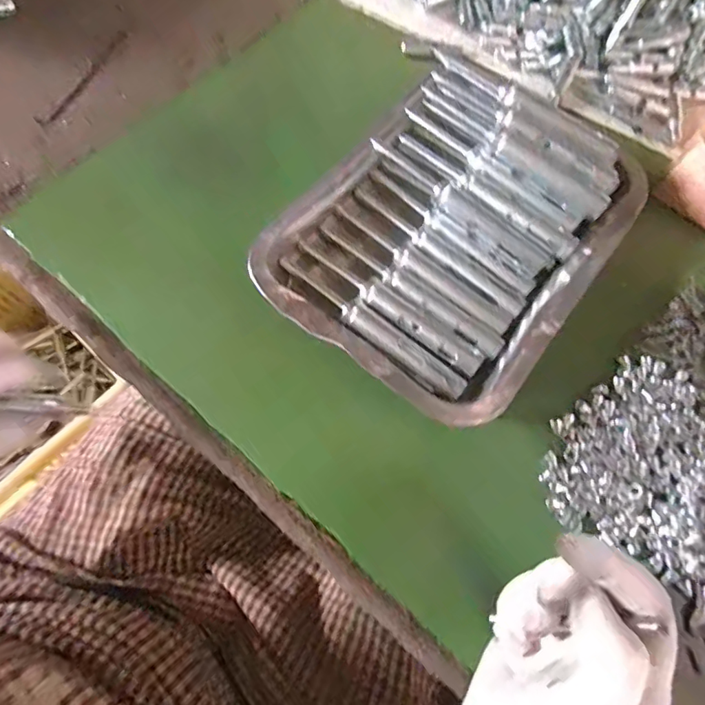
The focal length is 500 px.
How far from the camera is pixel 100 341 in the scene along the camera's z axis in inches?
12.87

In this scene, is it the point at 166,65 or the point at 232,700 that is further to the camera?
the point at 166,65

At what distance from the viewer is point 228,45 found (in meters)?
0.43

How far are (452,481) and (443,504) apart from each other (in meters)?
0.02

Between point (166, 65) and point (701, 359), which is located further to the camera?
point (166, 65)

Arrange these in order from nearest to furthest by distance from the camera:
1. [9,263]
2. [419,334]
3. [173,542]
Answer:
[419,334] < [9,263] < [173,542]

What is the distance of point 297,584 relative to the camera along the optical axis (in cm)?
42.3

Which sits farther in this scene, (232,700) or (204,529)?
(204,529)

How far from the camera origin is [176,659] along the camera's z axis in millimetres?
332

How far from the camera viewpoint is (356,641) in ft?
1.25

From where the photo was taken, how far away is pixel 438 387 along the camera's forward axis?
301 millimetres

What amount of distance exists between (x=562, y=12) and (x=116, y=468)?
53.9cm

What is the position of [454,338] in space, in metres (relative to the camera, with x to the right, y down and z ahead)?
(0.064, -0.009, 0.316)

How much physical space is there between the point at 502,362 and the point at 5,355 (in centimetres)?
30.5

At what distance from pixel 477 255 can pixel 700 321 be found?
157mm

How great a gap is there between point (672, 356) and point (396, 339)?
18.8 cm

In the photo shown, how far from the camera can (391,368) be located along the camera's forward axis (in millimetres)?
299

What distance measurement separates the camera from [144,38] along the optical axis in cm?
42.6

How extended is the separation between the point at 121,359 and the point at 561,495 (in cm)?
28.8

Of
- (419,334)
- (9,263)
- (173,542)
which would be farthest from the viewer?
(173,542)

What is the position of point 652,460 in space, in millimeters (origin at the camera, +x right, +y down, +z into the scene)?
(184, 66, 306)

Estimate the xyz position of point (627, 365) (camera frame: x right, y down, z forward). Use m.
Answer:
(0.182, 0.008, 0.331)

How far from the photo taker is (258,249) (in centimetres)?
31.5
